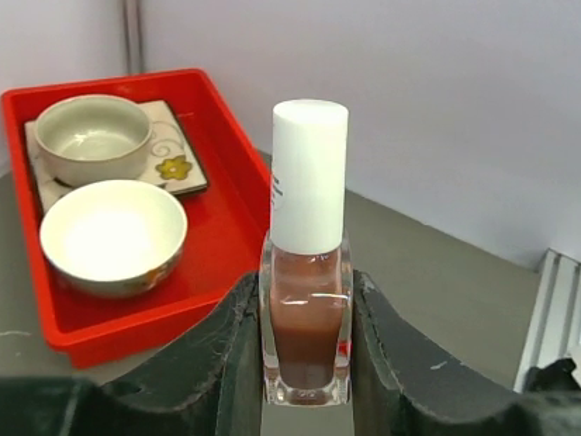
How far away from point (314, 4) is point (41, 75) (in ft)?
1.33

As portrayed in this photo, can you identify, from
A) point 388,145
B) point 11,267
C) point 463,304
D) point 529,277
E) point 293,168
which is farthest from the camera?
point 388,145

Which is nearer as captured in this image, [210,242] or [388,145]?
[210,242]

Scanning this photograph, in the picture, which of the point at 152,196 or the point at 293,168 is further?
the point at 152,196

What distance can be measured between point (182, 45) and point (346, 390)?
33.18 inches

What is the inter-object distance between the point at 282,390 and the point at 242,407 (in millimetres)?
35

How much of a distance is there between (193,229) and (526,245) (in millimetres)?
475

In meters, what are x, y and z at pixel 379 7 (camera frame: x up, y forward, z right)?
(0.268, 0.693, 0.113)

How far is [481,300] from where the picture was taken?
706 mm

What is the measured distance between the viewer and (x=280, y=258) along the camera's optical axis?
0.394 ft

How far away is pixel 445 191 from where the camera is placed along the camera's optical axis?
0.80m

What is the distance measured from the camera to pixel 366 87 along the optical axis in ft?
2.51

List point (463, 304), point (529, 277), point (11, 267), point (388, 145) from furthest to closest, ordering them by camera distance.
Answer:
point (388, 145) → point (529, 277) → point (463, 304) → point (11, 267)

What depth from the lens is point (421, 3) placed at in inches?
26.14

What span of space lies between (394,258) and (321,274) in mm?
638

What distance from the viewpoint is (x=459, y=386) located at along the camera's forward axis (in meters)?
0.07

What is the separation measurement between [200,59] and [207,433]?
874 millimetres

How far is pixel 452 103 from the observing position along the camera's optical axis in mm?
717

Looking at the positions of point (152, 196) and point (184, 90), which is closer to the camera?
point (152, 196)

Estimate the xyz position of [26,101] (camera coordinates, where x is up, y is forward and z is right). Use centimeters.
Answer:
(16.1, 76.7, -36.7)

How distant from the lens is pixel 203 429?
0.212ft

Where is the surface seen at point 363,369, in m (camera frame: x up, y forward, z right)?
(-0.027, 0.098, 0.013)

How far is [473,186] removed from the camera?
2.532ft
